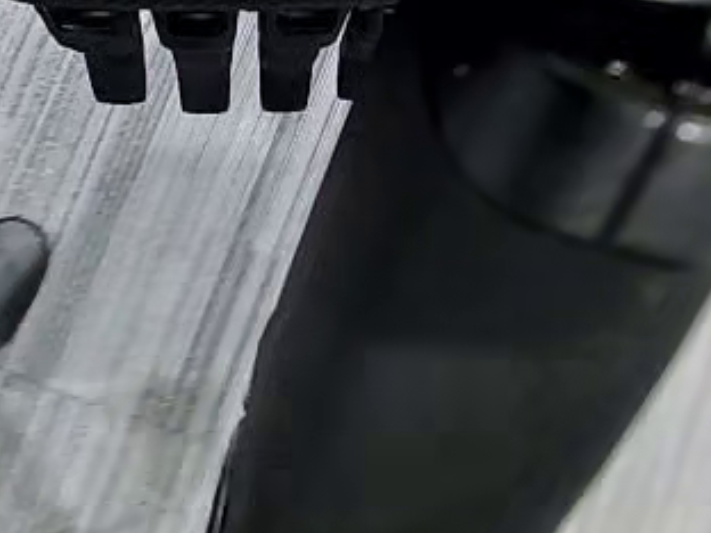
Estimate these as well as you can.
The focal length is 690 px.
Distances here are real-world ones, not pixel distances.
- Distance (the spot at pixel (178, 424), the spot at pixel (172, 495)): 63 mm
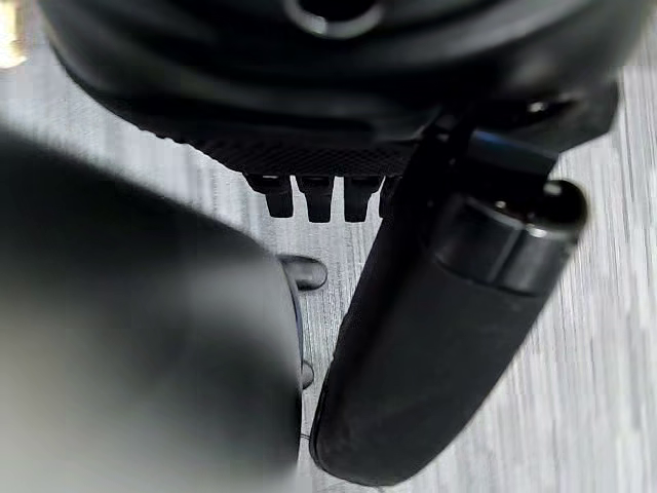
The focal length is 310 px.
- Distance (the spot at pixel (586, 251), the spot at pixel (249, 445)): 846 mm
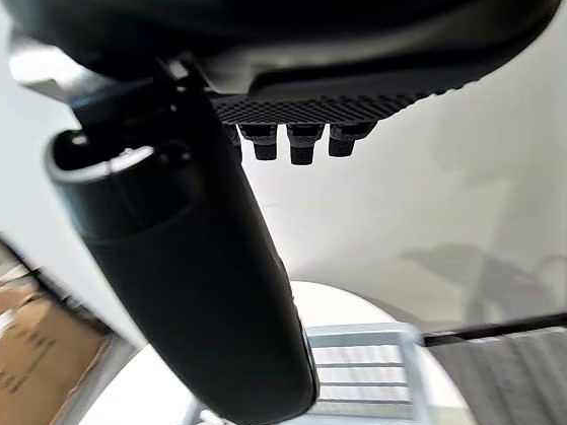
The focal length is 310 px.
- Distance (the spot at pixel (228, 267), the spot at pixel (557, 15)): 606 mm
